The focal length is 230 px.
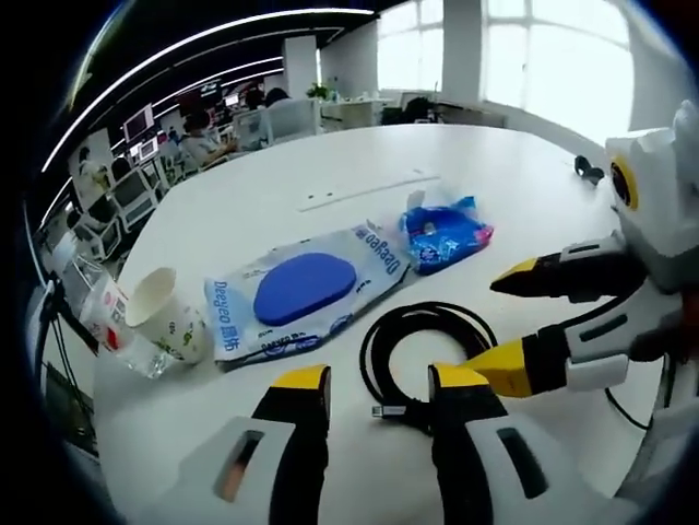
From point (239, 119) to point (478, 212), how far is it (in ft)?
9.45

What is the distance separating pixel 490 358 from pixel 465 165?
0.53 meters

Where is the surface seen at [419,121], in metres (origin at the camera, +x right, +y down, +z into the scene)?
(0.517, -1.618, 2.122)

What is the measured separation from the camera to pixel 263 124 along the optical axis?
146.6cm

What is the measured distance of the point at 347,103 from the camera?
251.3 centimetres

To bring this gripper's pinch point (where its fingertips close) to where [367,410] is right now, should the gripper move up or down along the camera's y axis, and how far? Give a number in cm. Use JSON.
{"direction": "down", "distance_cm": 5.5}

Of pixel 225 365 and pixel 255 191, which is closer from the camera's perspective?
pixel 225 365

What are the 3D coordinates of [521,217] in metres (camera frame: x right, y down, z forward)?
(0.261, -0.093, 0.339)

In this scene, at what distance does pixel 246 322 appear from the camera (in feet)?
0.66

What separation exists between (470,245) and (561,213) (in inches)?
12.32

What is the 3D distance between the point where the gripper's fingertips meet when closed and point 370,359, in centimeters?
5.7

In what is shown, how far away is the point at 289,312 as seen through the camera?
0.20 m

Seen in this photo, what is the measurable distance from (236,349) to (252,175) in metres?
0.51

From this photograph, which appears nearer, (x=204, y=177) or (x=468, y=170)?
(x=468, y=170)

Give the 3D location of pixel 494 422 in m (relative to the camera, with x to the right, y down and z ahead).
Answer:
(0.041, 0.051, 0.057)

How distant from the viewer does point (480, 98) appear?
1942 mm

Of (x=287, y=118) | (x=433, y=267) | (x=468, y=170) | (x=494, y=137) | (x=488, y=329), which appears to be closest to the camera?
(x=488, y=329)

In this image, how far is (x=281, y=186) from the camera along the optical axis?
43.8 centimetres

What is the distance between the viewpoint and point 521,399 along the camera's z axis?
0.470 ft

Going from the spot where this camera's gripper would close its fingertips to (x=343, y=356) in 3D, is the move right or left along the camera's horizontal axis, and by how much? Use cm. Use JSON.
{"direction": "left", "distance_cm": 2.2}

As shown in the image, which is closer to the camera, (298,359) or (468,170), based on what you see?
(298,359)

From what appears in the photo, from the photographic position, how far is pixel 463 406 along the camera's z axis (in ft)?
0.23

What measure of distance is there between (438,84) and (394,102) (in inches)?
26.88

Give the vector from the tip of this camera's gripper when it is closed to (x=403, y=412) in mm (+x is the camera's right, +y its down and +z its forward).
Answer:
(23, 45, 10)

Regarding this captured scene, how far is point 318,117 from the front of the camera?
64.83 inches

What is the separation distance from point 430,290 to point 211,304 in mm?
229

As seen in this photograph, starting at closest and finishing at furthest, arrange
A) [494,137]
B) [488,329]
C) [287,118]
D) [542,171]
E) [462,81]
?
[488,329] → [542,171] → [494,137] → [287,118] → [462,81]
